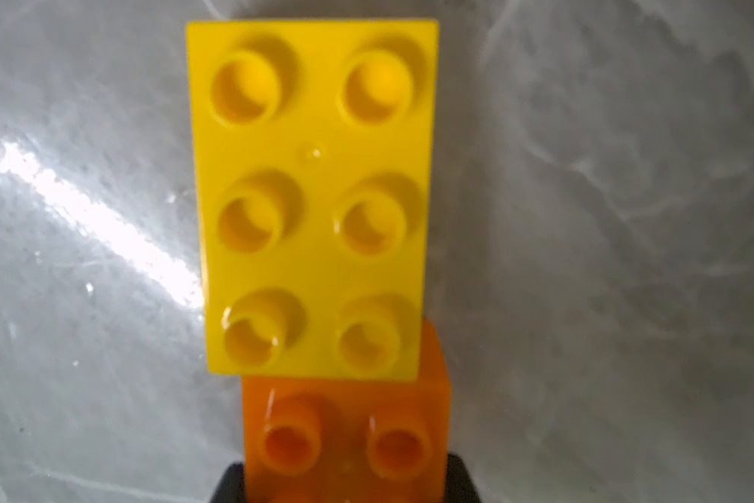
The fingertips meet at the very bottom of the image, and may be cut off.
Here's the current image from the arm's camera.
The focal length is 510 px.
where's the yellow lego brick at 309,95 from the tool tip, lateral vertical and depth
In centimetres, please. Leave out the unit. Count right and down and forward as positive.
[0, -7, 0]
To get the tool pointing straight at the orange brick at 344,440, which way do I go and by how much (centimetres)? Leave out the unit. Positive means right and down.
[0, -2]
